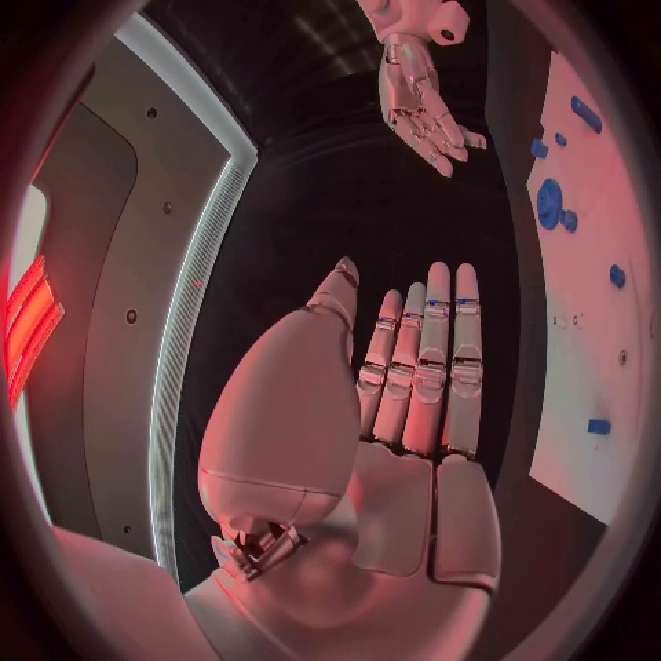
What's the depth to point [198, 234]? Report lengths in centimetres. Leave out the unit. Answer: 102.7
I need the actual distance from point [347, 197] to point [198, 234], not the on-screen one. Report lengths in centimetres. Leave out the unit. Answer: 101.9
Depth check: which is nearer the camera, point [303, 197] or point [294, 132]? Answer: point [303, 197]
